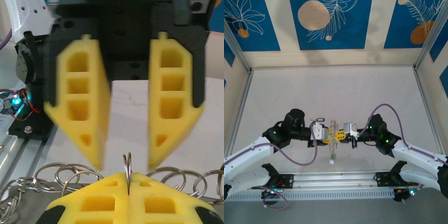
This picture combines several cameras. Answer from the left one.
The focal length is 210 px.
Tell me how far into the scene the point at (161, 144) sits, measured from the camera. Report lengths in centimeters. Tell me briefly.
Maybe 9.3 centimeters.
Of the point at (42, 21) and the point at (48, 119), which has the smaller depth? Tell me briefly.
the point at (42, 21)
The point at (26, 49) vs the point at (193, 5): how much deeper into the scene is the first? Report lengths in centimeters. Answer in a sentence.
I'd say 22.3 centimeters.
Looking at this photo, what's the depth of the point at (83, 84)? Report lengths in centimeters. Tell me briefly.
Around 10.4 centimeters.
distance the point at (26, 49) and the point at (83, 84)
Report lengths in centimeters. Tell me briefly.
27.9 centimeters or so.
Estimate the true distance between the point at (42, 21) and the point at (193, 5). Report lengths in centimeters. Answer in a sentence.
They're about 28.7 centimeters apart.
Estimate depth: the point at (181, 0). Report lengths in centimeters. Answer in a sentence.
Its depth is about 10.2 centimeters.
